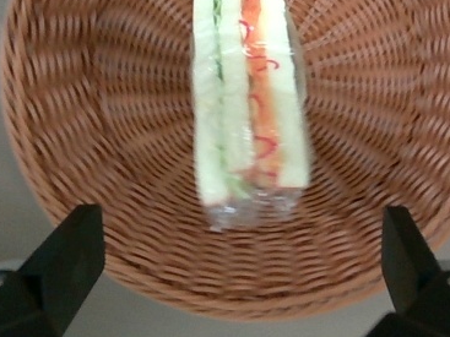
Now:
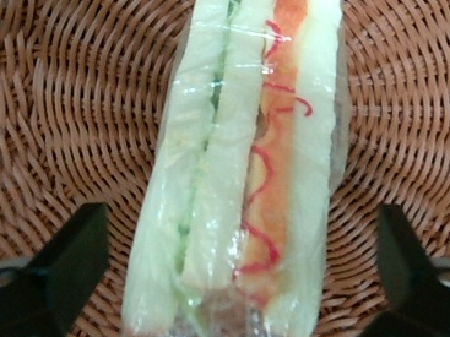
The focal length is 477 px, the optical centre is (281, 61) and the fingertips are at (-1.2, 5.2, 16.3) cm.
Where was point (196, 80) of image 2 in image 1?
[205, 67]
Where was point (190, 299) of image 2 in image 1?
[235, 178]
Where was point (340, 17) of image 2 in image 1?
[284, 6]
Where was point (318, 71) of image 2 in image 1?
[277, 41]
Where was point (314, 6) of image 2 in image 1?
[266, 3]
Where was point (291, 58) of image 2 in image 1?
[259, 38]
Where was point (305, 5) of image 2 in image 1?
[260, 4]
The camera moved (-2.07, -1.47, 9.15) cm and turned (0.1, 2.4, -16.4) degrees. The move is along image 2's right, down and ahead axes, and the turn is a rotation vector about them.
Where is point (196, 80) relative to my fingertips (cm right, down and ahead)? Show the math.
Same point in image 1: (205, 67)
Lens distortion: small
Corrected for the turn = (205, 67) rotated by (-0.1, -2.4, 16.4) degrees = (186, 43)
Shift in y = 43 - 80 = -37 px
Pixels from centre = 43 - 61 = -18 px
Depth = (focal length * move down - pixels from centre * move ahead) / shift = (477 * (-1.47) - (-18) * 9.15) / (-37) = (-701.19 - (-164.7)) / (-37) = -536.49 / (-37) = 14.5 cm
Right of the camera = (x - centre x) * depth / focal length = (196 - 281) * 14.5 / 477 = -2.6 cm
Down from the camera = (y - centre y) * depth / focal length = (80 - 61) * 14.5 / 477 = 0.6 cm
From the fingertips = (right, down, depth) - fingertips = (-2.6, 0.6, 14.5) - (-1.2, 5.2, 16.3) = (-1.4, -4.6, -1.8) cm
Would closing now pinch that exact spot? no
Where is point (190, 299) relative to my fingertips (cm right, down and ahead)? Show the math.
Same point in image 1: (235, 178)
Lens distortion: small
Corrected for the turn = (235, 178) rotated by (-0.1, -2.4, 16.4) degrees = (183, 159)
Shift in y = 159 - 299 = -140 px
Pixels from centre = 159 - 61 = 98 px
Depth = (focal length * move down - pixels from centre * move ahead) / shift = (477 * (-1.47) - 98 * 9.15) / (-140) = (-701.19 - 896.7) / (-140) = -1597.89 / (-140) = 11.4 cm
Right of the camera = (x - centre x) * depth / focal length = (190 - 281) * 11.4 / 477 = -2.2 cm
Down from the camera = (y - centre y) * depth / focal length = (299 - 61) * 11.4 / 477 = 5.7 cm
From the fingertips = (right, down, depth) - fingertips = (-2.2, 5.7, 11.4) - (-1.2, 5.2, 16.3) = (-1.0, 0.5, -4.9) cm
Would closing now pinch that exact spot? maybe
